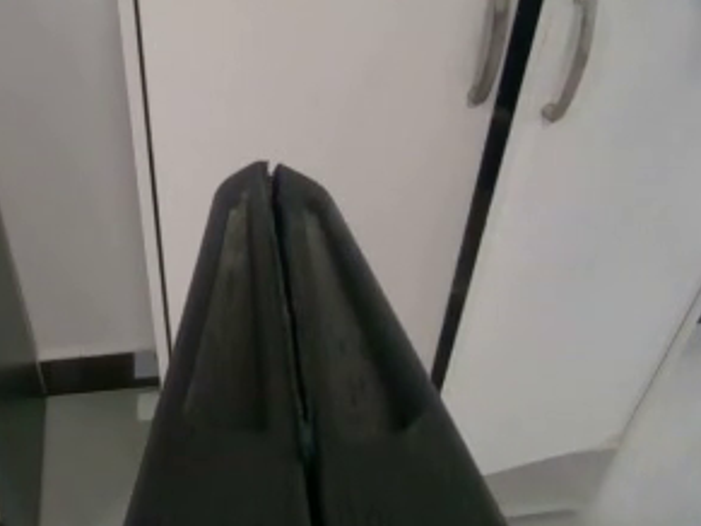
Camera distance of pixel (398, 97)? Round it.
Roughly 49 cm
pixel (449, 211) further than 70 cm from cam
No
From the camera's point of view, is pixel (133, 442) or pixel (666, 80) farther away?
Pixel (133, 442)
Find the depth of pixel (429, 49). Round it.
Roughly 47 cm
